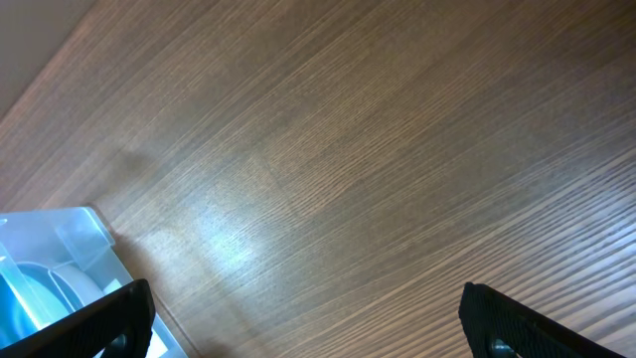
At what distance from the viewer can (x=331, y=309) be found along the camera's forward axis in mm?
376

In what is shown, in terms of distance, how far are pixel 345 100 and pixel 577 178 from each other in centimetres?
23.6

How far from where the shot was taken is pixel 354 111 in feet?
1.14

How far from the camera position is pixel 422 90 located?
0.33 metres

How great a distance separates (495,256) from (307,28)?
31.1cm

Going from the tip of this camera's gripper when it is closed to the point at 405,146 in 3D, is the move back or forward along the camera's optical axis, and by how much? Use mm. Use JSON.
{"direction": "forward", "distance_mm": 244}

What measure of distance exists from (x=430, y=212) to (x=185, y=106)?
12.39 inches

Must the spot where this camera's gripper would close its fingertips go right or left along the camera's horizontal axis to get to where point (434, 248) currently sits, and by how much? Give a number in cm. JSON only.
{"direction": "right", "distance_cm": 12.7}

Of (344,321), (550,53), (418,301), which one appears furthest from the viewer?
(344,321)

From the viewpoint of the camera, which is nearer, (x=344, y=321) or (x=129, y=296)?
(x=129, y=296)

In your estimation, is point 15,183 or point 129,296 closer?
point 129,296

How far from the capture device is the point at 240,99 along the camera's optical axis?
38.0 cm

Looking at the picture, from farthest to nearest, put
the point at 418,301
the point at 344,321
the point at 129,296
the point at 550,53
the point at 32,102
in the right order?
1. the point at 32,102
2. the point at 344,321
3. the point at 418,301
4. the point at 550,53
5. the point at 129,296

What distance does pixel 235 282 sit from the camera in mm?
405

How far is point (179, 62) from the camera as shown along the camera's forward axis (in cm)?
39.6

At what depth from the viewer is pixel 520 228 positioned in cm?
31.8

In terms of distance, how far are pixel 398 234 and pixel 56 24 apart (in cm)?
51.4

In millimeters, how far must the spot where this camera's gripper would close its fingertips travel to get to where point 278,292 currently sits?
317

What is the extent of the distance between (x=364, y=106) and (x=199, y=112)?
201 millimetres

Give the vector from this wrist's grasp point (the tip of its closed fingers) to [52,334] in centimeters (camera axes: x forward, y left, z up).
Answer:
(-3.3, 5.0, 0.5)

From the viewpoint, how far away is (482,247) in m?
0.33

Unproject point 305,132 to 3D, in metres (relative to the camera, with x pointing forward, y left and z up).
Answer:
(0.364, 0.011, 0.051)

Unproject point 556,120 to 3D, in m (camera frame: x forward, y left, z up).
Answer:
(0.302, -0.229, 0.054)

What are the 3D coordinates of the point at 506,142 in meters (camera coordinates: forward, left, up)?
(0.315, -0.188, 0.035)

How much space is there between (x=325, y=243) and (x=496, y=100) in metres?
0.23

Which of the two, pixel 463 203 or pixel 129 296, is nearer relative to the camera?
pixel 129 296

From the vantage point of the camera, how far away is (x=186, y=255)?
1.376 ft
